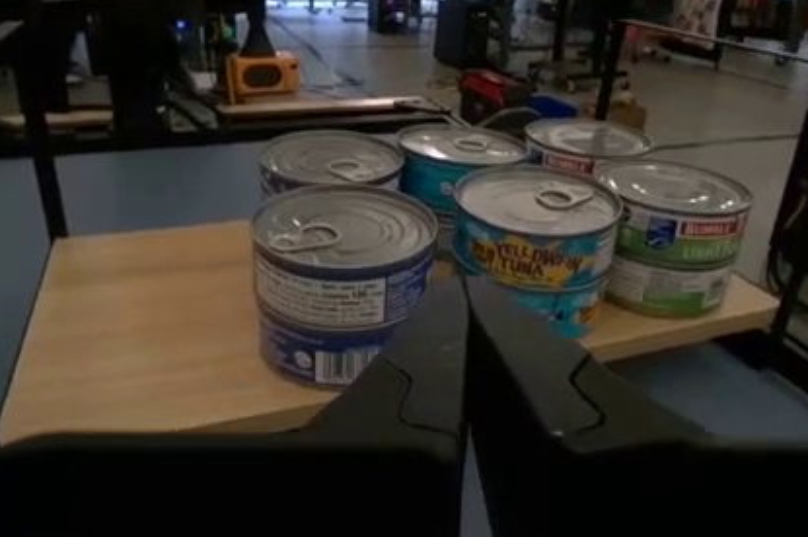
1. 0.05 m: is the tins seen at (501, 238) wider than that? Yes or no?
Yes.
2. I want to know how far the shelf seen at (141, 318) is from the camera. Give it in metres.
0.320
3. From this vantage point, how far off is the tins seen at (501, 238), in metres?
0.296
